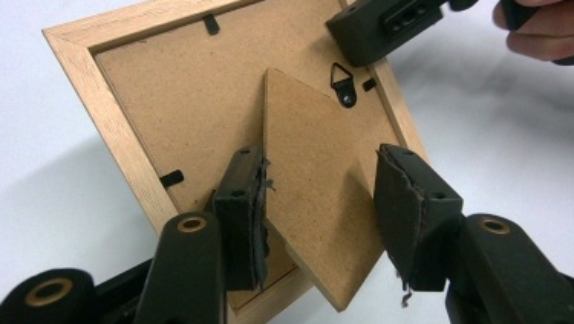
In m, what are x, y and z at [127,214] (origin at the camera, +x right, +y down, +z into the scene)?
(-0.078, 0.026, 0.163)

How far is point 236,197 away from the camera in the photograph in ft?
0.228

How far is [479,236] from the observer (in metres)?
0.061

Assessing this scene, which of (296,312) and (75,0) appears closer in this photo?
(296,312)

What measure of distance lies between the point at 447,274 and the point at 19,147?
0.210 m

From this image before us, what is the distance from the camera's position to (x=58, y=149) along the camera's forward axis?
7.06 inches

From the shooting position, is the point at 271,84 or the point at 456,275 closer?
the point at 456,275

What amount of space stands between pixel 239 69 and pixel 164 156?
4.2 cm

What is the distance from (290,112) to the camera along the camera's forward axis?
4.09 inches

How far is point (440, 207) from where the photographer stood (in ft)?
0.218

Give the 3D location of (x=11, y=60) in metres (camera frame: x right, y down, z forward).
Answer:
(-0.175, -0.065, 0.210)

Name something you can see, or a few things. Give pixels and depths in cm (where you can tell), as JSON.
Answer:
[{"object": "brown fibreboard easel stand", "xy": [316, 184], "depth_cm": 9.0}, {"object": "small black triangular hanger", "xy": [342, 83]}]

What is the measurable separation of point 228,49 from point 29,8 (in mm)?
209

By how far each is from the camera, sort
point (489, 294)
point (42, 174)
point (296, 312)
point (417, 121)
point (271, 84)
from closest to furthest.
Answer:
point (489, 294), point (271, 84), point (296, 312), point (42, 174), point (417, 121)

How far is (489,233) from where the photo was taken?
0.062 metres

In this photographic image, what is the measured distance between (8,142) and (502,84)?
318 millimetres

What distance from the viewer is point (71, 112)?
0.633ft

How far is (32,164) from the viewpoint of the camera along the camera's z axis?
17.3cm
